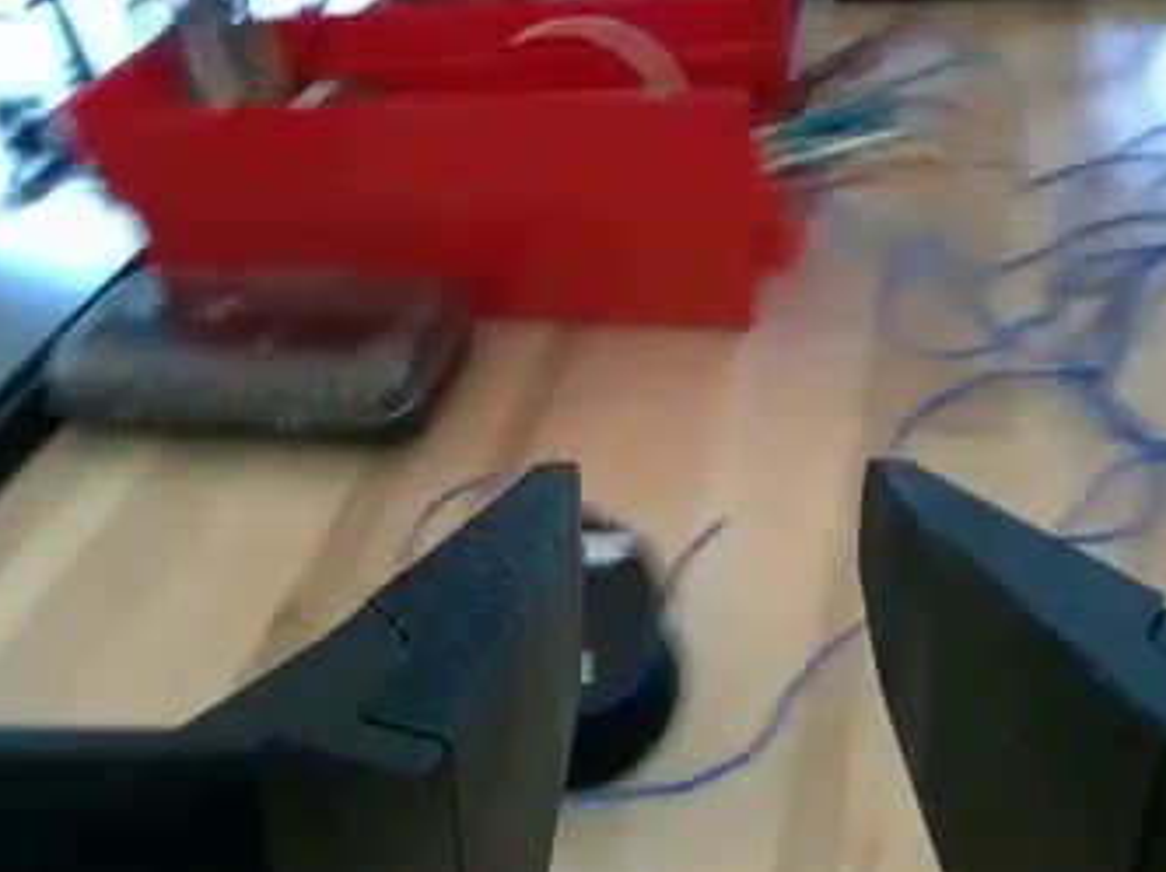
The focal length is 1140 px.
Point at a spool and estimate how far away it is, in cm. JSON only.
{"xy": [625, 677], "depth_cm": 28.9}
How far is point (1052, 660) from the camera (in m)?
0.07
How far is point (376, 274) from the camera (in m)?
0.46
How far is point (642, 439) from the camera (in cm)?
39.0
